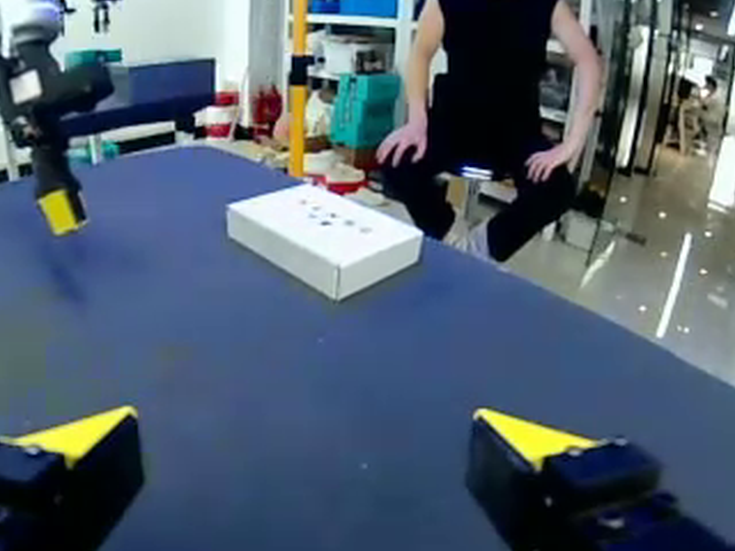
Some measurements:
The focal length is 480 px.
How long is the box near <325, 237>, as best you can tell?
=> About 22.4 centimeters.
